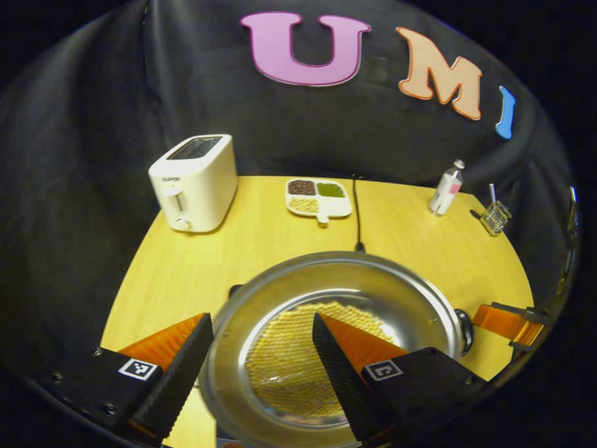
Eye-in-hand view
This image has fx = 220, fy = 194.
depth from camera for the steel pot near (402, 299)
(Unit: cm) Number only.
22.4
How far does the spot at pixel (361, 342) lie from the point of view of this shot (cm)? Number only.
9.8
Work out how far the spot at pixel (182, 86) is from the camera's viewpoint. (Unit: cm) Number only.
38.5
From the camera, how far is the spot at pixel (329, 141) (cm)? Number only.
55.1
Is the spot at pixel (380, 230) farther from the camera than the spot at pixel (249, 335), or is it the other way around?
spot at pixel (380, 230)
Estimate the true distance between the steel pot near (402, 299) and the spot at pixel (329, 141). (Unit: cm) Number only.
49.0
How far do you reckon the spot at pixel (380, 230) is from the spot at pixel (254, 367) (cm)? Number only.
39.0
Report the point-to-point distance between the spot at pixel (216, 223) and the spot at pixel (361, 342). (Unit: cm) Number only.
36.5
